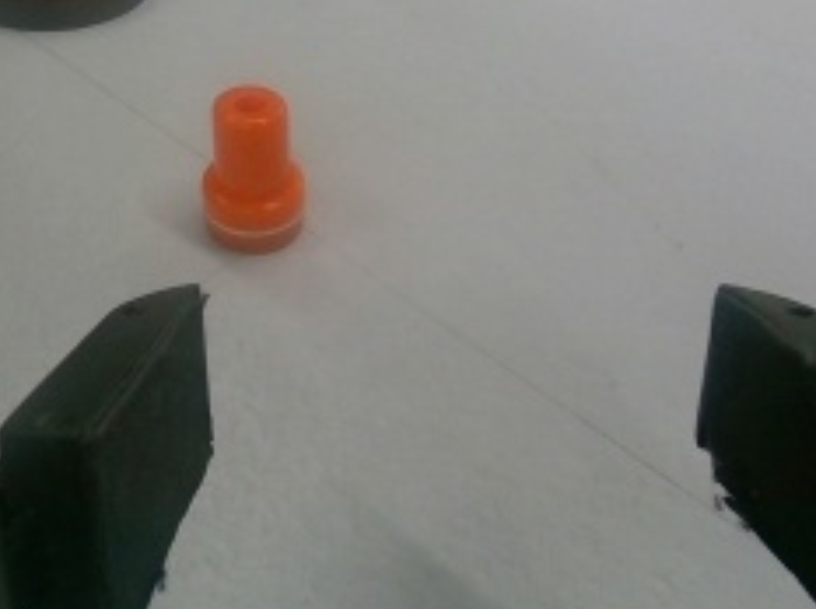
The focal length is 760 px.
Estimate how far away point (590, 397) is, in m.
0.177
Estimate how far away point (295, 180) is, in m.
0.192
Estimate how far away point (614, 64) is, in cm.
27.9
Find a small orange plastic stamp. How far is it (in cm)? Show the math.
Position in the image: (250, 173)
Opposite edges: (253, 85), (253, 253)
Size in pixels = 253 - 85 = 168 px
Physical size ≈ 4.1 cm
Depth = focal length * physical size / size in pixels = 760 * 4.1 / 168 = 18.5 cm
